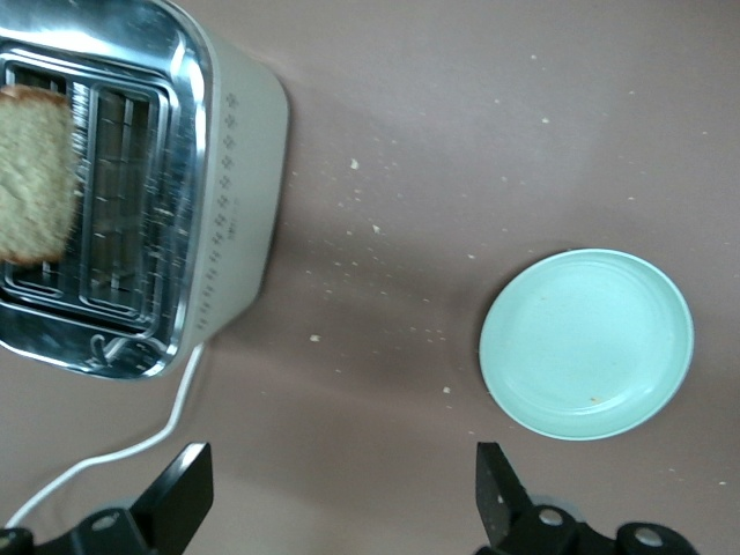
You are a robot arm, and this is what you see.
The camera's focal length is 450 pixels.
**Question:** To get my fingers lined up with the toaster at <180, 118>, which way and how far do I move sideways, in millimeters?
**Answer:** 102 mm left.

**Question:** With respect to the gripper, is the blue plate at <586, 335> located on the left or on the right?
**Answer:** Right.

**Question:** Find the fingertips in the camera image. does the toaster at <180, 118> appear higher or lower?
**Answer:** Higher.

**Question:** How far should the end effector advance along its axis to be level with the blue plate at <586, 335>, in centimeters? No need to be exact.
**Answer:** 28 cm.

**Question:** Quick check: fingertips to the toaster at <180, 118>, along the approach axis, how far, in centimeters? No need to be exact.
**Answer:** 11 cm.

